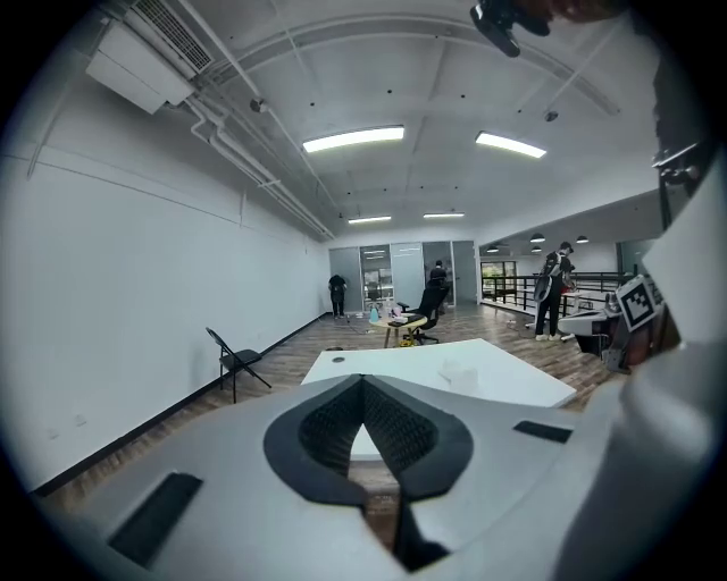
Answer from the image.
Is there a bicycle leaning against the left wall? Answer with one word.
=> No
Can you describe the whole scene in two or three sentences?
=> A gripper with dark textured fingers is in the foreground, in front of a white table in a large room with pale walls and a wood-look floor. Farther back are some chairs, a small table with items on it, and a few people standing. Long ceiling lights and exposed pipes run overhead, and there are glass panels at the far end.
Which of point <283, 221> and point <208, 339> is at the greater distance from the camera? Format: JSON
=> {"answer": "point <283, 221>"}
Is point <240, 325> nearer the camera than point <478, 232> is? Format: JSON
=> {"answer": true}
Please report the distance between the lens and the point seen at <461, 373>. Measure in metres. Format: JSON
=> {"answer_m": 0.47}
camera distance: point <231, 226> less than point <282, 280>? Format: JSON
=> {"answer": true}
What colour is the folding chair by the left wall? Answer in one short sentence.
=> The folding chair is black.
